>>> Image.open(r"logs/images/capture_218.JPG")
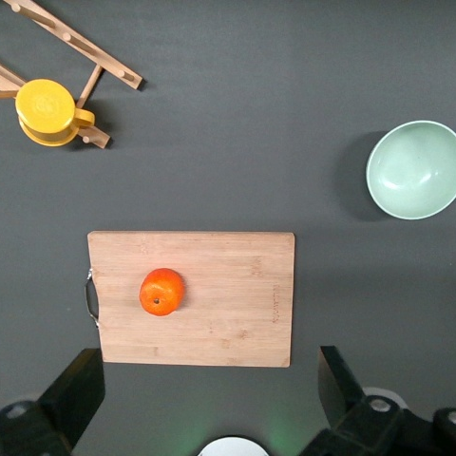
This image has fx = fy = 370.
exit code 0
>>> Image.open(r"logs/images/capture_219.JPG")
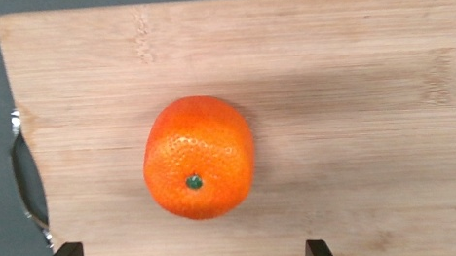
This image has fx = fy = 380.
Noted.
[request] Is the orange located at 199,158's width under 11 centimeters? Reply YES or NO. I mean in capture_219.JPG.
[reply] YES
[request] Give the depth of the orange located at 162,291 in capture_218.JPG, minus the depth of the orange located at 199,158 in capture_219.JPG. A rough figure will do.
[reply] 35 centimeters
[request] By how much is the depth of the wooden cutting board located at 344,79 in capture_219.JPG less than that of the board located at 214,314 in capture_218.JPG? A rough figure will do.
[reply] 38 centimeters
